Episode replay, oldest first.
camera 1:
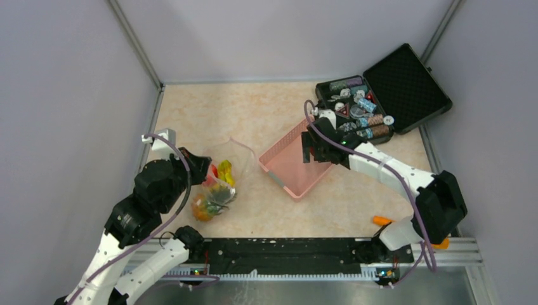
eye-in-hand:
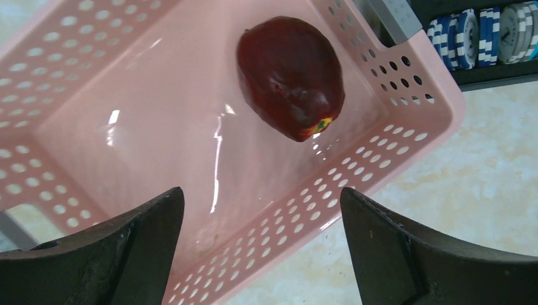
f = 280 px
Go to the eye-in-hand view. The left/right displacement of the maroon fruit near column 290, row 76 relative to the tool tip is 1.8 centimetres right.
